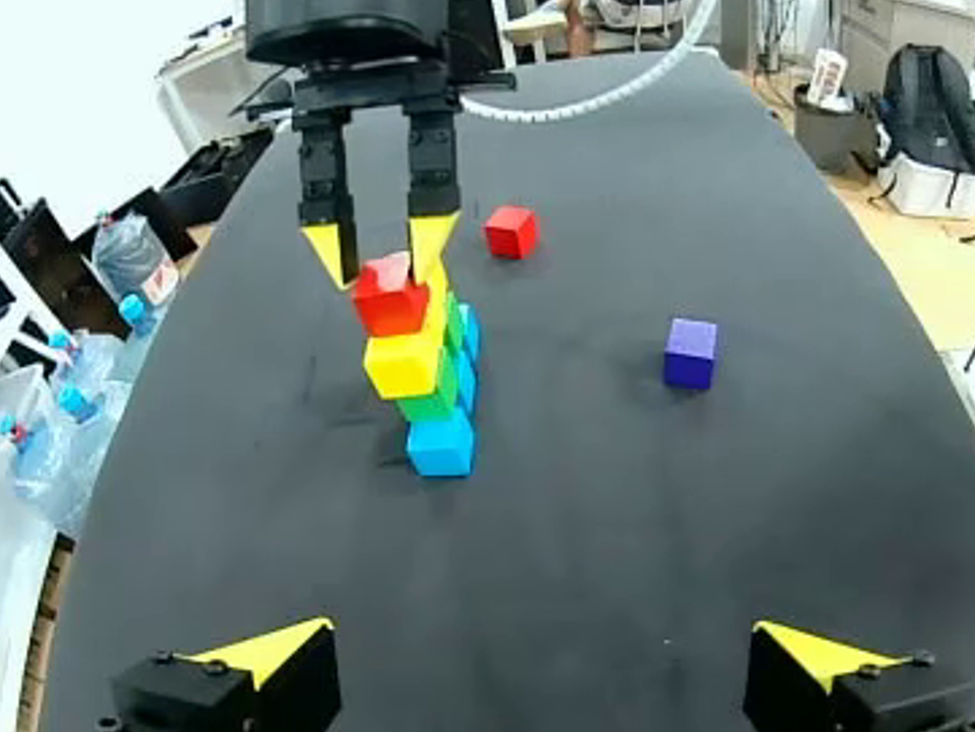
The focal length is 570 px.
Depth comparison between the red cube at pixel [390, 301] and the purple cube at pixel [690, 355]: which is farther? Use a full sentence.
Ranking the red cube at pixel [390, 301] and the purple cube at pixel [690, 355] by depth, the farther comes out as the purple cube.
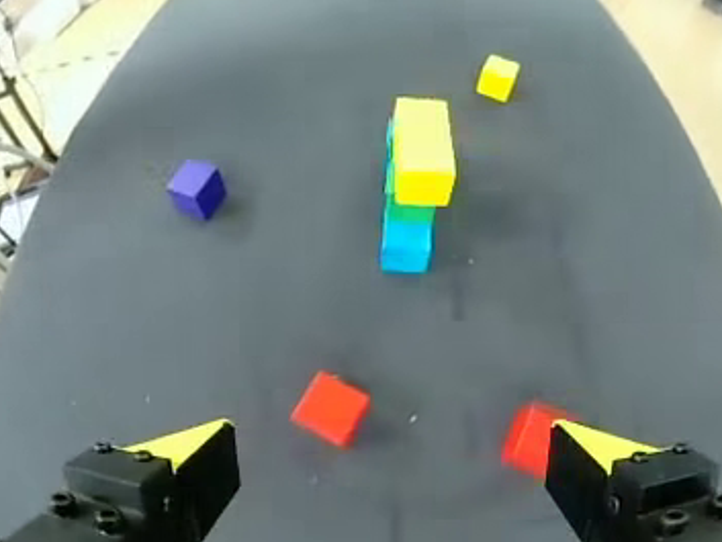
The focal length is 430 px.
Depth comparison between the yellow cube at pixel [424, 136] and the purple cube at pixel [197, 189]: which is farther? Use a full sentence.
Ranking the yellow cube at pixel [424, 136] and the purple cube at pixel [197, 189] by depth, the farther comes out as the purple cube.
